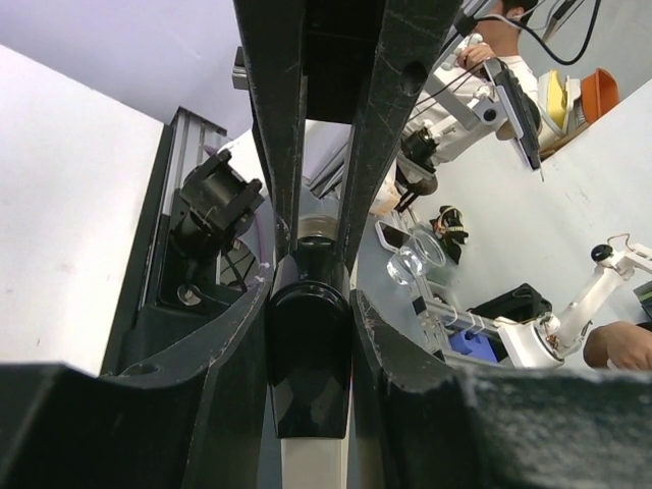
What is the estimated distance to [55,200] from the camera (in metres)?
0.453

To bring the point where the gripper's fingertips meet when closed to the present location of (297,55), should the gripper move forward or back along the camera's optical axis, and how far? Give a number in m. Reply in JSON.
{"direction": "back", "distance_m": 0.030}

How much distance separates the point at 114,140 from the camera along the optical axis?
56.6 centimetres

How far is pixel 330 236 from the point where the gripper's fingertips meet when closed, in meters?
0.023

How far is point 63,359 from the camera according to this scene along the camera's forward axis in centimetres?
36.4

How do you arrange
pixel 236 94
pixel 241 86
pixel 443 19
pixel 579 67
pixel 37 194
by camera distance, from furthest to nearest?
pixel 579 67 → pixel 236 94 → pixel 37 194 → pixel 241 86 → pixel 443 19

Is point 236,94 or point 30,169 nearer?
point 30,169

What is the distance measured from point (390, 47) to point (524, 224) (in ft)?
8.354

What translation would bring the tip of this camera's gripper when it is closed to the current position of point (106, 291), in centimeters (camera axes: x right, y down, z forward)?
(-22.9, 2.9, 27.8)

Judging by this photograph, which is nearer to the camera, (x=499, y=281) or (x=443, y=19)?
(x=443, y=19)

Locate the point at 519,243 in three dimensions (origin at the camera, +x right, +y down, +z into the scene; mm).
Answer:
(1161, -30, 2372)

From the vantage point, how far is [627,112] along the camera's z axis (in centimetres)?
207.7

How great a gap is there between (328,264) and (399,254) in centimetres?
70.0

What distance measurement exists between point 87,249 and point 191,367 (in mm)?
445

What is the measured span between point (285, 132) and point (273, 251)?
1.715 feet

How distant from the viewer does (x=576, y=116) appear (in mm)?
2338

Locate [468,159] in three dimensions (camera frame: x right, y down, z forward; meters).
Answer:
(1.033, -0.641, 2.860)

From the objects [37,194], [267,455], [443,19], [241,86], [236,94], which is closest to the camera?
[267,455]

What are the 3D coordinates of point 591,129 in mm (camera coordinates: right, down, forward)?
(1495, -666, 2213)

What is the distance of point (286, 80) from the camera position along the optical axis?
0.404 feet

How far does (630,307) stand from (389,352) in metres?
2.303

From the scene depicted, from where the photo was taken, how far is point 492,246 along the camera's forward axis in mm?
2519

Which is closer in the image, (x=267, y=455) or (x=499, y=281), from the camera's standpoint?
(x=267, y=455)

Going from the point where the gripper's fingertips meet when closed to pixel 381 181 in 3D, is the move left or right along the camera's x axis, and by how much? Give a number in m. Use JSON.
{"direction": "right", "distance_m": 0.026}

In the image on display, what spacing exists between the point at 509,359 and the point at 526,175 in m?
1.930

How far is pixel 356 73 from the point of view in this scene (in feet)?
0.437

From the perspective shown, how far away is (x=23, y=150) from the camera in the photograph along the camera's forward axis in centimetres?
46.6
